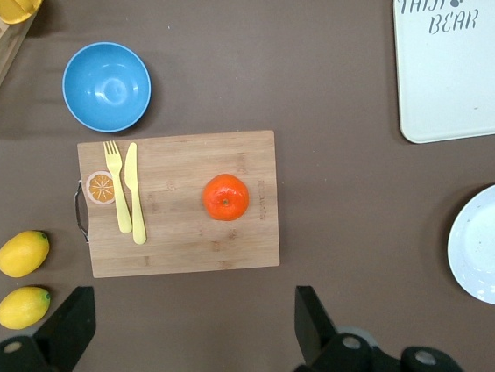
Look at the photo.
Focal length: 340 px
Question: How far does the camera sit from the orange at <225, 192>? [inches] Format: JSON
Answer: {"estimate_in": 20.4}

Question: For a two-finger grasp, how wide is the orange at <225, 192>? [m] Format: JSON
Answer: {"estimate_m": 0.071}

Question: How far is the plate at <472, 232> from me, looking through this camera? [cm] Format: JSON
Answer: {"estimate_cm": 60.1}

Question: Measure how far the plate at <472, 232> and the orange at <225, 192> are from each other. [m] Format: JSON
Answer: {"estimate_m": 0.458}

